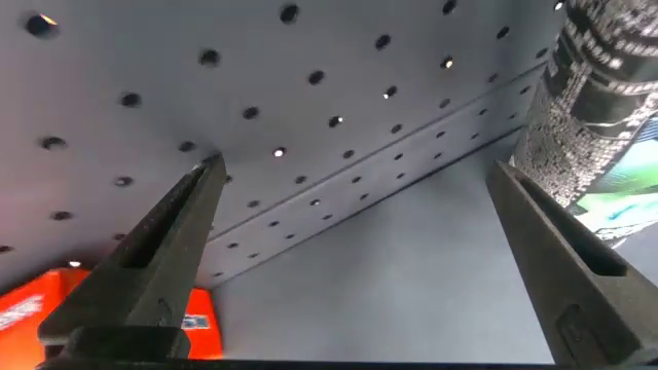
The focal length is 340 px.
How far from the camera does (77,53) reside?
77 mm

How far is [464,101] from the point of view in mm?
159

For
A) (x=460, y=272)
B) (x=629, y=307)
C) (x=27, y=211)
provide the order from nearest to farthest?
(x=629, y=307) < (x=27, y=211) < (x=460, y=272)

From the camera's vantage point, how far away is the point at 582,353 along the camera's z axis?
2.98 inches

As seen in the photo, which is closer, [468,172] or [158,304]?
[158,304]

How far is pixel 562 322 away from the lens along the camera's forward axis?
3.25 inches

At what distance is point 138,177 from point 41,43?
0.167 ft

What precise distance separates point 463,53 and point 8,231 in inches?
6.85

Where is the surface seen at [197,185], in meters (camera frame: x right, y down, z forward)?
(-0.041, -0.002, 0.105)

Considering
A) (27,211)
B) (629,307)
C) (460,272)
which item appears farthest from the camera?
(460,272)

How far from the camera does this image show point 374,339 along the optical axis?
0.571 feet

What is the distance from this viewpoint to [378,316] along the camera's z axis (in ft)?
0.58

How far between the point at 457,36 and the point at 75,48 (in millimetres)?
117

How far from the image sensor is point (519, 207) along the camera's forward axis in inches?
4.07

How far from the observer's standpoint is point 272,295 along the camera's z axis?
0.650ft

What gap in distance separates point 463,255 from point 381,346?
0.214 feet

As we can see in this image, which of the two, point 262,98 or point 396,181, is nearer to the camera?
point 262,98

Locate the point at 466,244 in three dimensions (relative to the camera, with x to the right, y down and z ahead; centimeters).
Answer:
(7.5, 3.0, 18.6)

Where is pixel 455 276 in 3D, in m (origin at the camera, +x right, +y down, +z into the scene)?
(0.067, 0.046, 0.179)

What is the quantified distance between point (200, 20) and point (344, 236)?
5.78 inches

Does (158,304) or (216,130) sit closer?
(158,304)

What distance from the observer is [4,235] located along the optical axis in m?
0.11

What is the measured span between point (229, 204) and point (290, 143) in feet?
0.14
